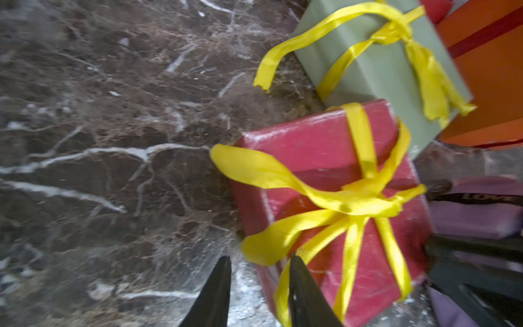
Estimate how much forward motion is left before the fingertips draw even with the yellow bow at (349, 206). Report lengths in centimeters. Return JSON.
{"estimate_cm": 2.1}
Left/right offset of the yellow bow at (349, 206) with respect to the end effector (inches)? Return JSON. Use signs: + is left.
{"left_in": -2.0}
